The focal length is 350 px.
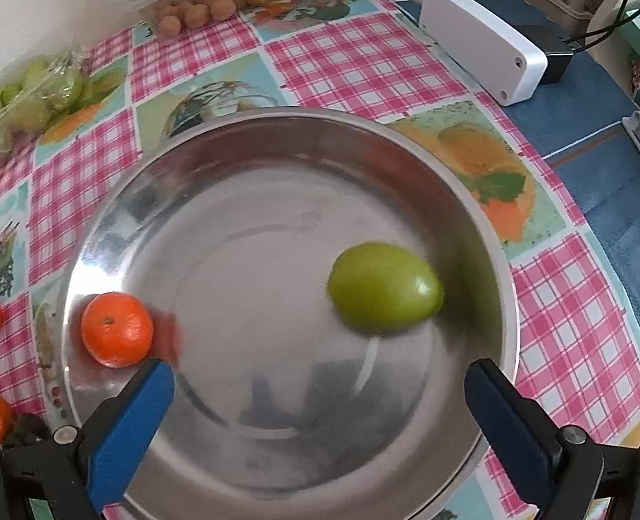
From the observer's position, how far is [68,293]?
157 millimetres

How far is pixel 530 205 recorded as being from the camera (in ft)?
0.600

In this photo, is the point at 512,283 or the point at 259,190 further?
the point at 259,190

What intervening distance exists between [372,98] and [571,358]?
8.23 inches

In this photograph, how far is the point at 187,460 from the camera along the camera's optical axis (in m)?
0.151

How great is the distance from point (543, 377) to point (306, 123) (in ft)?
0.621

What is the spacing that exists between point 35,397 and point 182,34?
0.357 m

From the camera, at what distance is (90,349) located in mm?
148

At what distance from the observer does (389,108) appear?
21.7cm

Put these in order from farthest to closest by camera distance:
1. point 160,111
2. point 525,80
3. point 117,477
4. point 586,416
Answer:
point 160,111 → point 525,80 → point 586,416 → point 117,477

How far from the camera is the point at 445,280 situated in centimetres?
16.6

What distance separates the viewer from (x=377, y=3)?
0.265m

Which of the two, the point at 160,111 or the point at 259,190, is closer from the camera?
the point at 259,190

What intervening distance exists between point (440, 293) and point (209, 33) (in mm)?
314

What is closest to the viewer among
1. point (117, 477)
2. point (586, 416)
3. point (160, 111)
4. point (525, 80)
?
point (117, 477)

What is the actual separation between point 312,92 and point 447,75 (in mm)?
106

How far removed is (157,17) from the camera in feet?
0.829

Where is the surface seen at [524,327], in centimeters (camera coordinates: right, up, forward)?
(10.8, -3.6, 15.9)

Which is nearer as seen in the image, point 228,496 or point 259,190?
point 228,496

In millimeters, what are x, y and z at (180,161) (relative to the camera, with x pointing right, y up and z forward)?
(-82, 58, 187)

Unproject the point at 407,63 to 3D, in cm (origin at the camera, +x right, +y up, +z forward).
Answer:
(6.9, 15.4, 23.4)

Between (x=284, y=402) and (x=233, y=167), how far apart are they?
136 millimetres

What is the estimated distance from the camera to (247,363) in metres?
0.169
